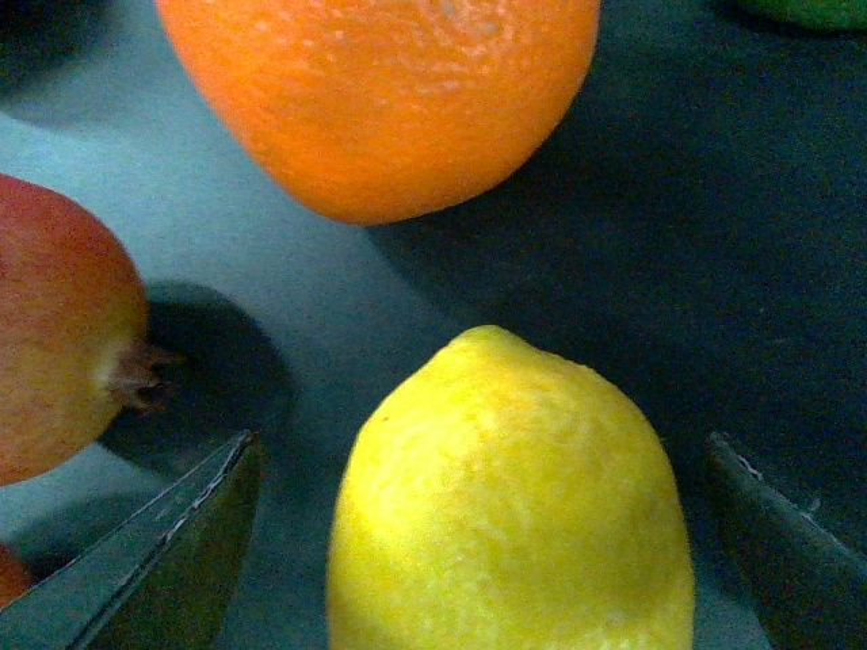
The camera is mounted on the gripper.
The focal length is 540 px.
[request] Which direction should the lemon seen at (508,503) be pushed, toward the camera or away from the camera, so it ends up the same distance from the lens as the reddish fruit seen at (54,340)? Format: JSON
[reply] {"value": "away from the camera"}
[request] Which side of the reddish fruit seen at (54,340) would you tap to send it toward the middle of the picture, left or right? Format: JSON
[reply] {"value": "left"}
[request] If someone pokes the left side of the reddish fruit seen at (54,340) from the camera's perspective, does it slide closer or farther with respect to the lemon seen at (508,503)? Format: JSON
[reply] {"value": "closer"}
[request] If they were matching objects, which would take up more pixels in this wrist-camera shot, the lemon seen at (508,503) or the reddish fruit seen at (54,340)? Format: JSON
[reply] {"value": "the lemon"}
